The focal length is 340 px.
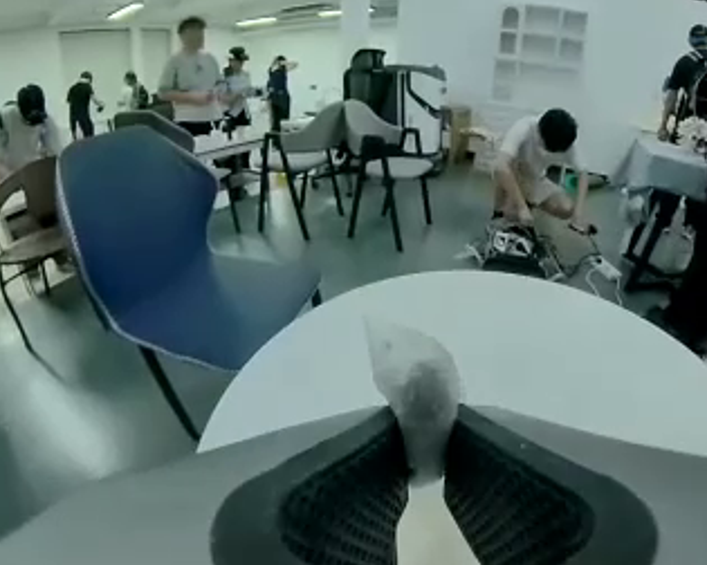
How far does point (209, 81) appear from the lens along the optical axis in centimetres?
294.1

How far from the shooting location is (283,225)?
2.491 meters

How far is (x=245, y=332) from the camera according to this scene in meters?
0.814

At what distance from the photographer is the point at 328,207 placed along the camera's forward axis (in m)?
2.775

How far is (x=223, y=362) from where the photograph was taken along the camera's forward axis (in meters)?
0.742

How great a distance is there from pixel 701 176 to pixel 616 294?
2.700 ft

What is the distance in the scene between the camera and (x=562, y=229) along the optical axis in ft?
7.530

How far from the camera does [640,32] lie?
8.073 feet

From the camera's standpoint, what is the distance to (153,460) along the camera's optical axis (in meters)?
1.078

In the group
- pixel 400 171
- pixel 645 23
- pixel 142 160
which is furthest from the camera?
pixel 645 23

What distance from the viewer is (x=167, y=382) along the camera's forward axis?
3.027 feet

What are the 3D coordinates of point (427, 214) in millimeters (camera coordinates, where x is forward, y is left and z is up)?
(2400, -533, 500)

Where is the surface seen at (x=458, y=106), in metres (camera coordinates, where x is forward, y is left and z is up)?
(3.955, -1.335, 2.335)

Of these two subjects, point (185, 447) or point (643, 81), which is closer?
point (185, 447)

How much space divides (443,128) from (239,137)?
225.7 cm

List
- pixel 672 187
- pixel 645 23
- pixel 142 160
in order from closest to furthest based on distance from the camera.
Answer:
pixel 142 160 < pixel 672 187 < pixel 645 23

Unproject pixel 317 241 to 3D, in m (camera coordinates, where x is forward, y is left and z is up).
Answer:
(2.269, 0.242, 0.273)

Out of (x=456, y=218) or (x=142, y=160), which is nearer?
(x=142, y=160)

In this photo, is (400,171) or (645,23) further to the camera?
(645,23)

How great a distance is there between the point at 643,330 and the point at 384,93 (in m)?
3.067

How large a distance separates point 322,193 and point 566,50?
11.166 feet

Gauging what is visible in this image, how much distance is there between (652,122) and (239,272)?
185.92 inches

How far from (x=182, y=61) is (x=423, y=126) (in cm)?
250.0
